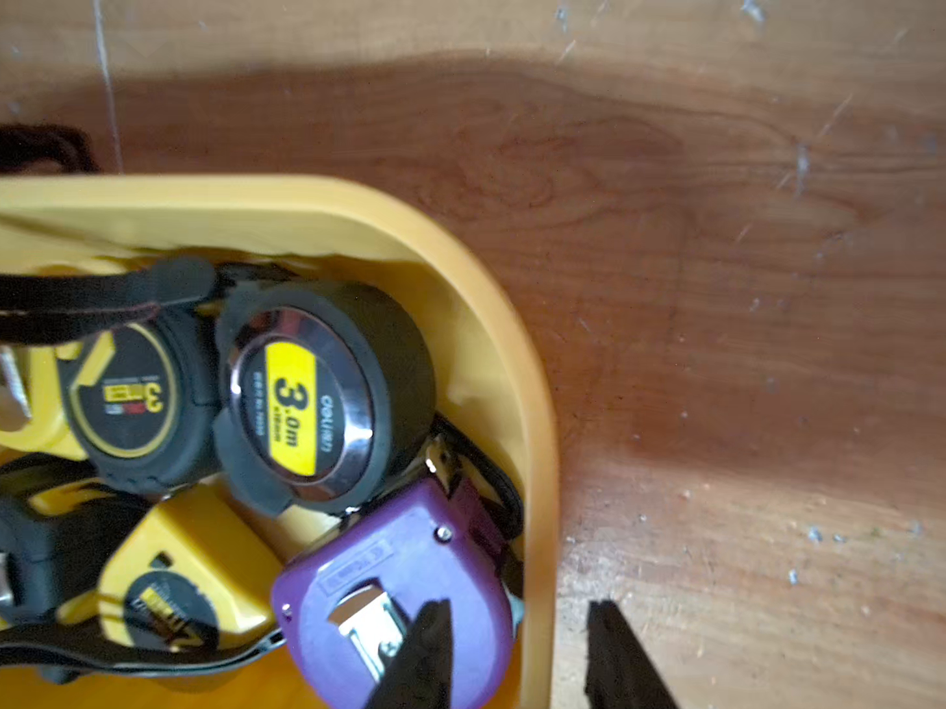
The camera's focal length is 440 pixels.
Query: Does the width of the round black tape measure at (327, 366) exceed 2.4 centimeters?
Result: Yes.
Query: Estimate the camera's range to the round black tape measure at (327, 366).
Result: 10.8 centimeters.
